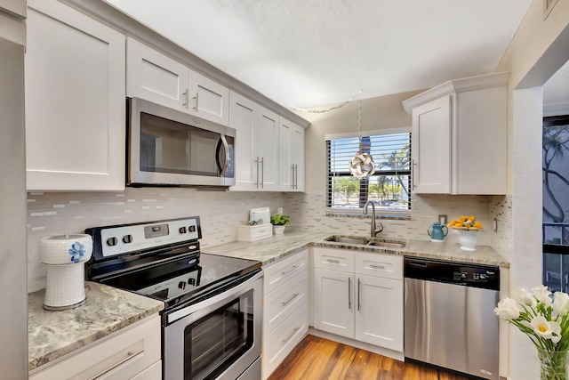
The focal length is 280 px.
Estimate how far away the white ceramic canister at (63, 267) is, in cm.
109.6
